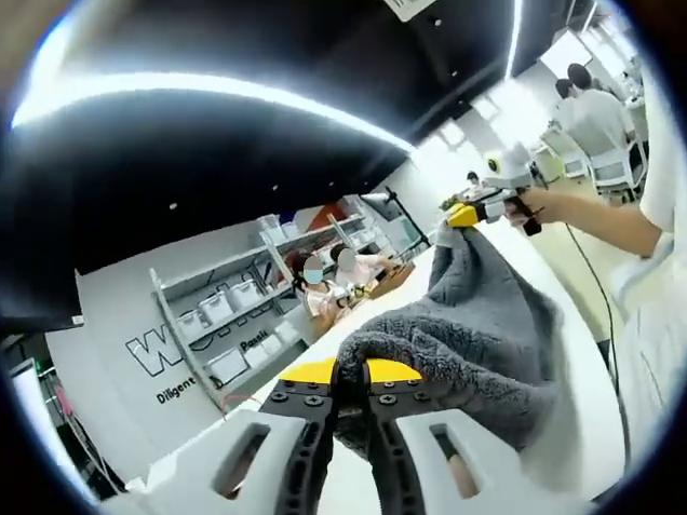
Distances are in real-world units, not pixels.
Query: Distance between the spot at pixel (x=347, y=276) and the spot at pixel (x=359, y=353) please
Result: 2.16 m.
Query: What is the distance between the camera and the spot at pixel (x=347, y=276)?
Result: 2.26 m.
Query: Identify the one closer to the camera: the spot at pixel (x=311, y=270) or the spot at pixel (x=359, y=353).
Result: The spot at pixel (x=359, y=353).
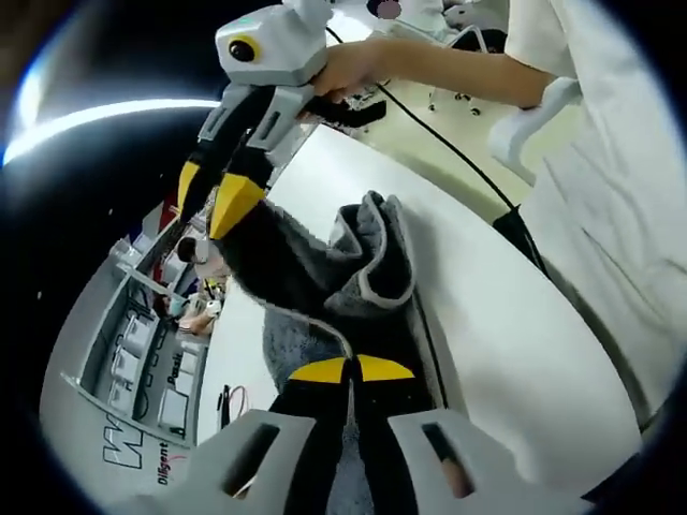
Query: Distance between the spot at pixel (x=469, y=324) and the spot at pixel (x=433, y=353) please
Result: 0.03 m.
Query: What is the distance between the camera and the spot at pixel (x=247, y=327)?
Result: 0.44 m.
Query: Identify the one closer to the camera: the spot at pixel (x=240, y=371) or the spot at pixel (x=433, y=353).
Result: The spot at pixel (x=433, y=353).
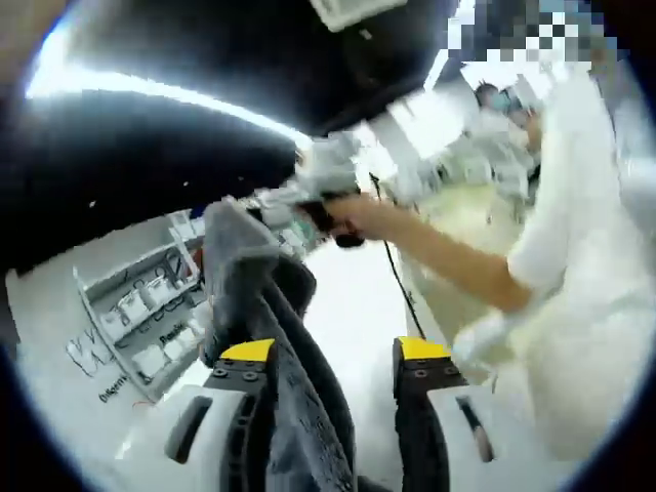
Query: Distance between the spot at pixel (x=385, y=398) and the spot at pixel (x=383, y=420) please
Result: 0.03 m.
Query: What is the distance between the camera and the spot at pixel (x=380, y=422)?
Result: 0.16 m.
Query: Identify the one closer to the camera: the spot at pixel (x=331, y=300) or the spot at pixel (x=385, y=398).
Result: The spot at pixel (x=385, y=398).
